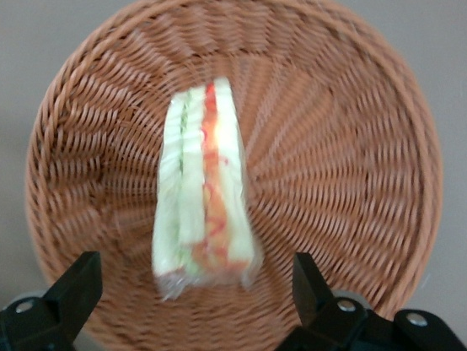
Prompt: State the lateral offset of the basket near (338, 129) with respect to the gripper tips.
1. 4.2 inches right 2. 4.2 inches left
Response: 1

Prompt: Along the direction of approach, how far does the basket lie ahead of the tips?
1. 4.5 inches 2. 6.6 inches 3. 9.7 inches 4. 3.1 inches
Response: 1

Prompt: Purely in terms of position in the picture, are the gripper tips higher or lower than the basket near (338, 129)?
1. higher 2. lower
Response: 2

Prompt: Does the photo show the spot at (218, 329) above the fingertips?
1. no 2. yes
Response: 1

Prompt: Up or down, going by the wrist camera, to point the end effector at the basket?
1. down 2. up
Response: 2

